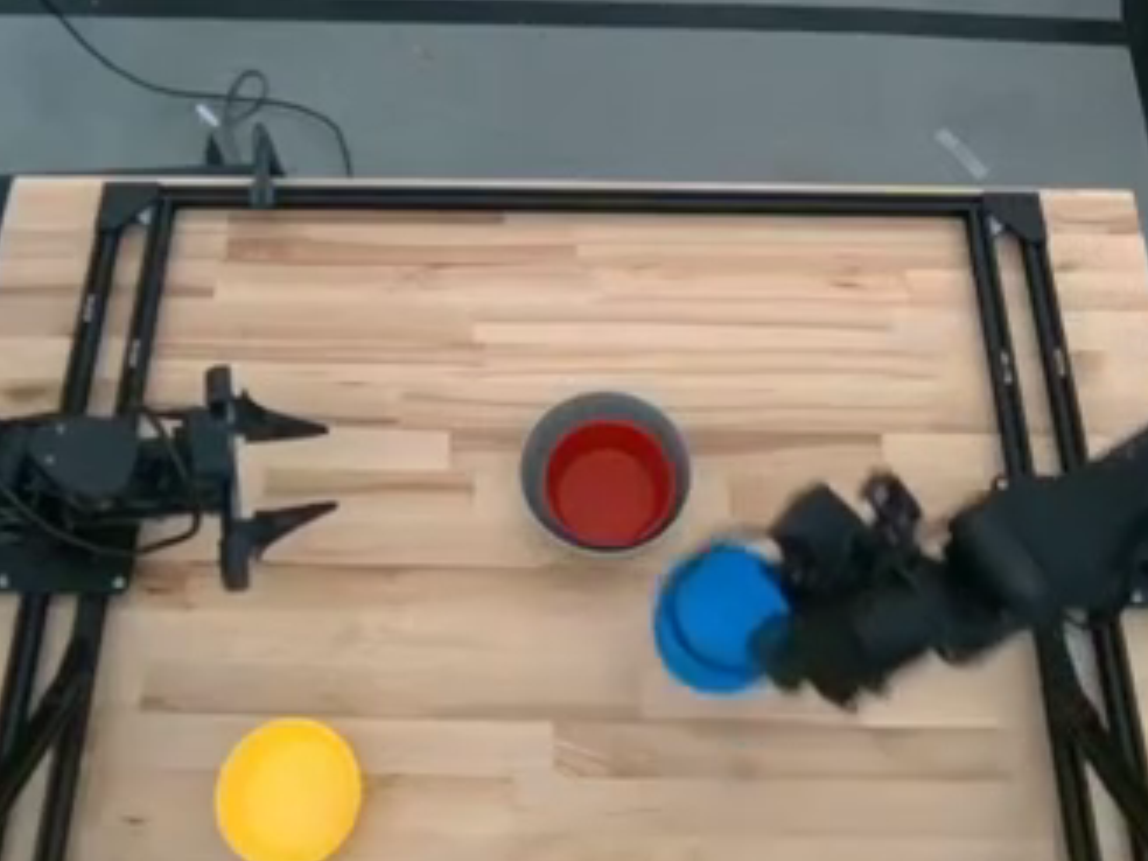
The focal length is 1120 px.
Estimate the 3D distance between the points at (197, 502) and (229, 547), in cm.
4.4
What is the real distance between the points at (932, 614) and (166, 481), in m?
0.573
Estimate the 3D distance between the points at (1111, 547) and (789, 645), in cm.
30.3
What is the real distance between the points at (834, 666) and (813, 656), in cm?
1.9
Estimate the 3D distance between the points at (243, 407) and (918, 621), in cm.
55.4
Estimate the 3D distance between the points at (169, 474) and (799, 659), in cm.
49.8
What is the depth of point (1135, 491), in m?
0.655
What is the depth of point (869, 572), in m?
0.766
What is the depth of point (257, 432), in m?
0.947
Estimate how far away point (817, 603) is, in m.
0.814
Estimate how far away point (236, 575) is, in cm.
85.9
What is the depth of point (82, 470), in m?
0.791
